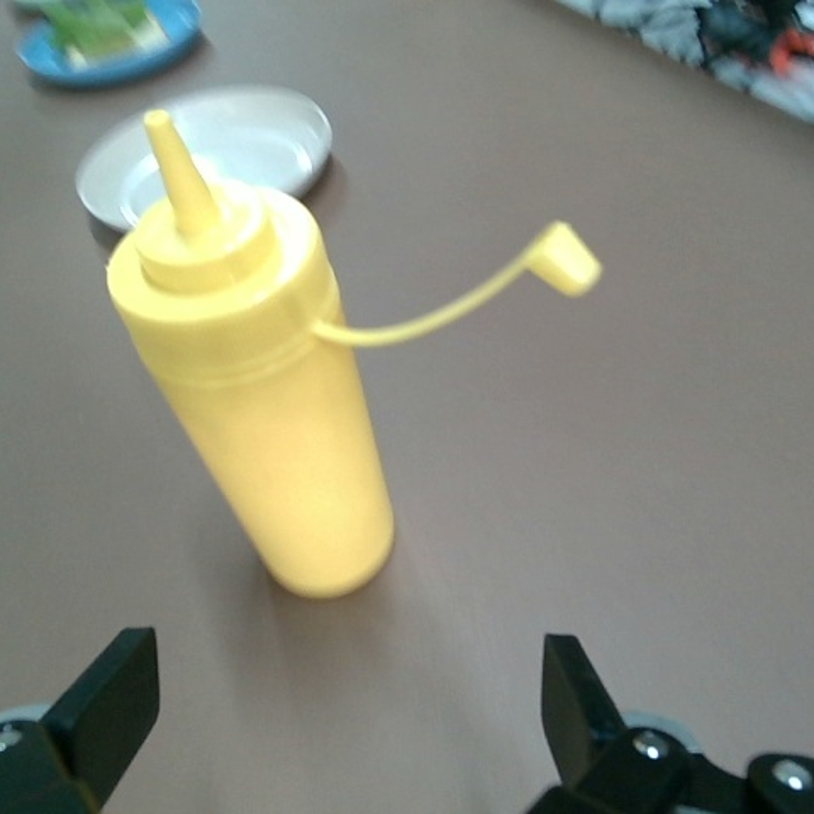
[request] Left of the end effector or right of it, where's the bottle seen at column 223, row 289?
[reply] Left
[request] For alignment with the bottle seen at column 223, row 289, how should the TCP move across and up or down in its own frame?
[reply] Left: 3.4 cm and up: 8.9 cm
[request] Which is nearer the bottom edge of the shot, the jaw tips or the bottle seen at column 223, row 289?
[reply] The jaw tips
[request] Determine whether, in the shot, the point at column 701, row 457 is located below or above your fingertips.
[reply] Above
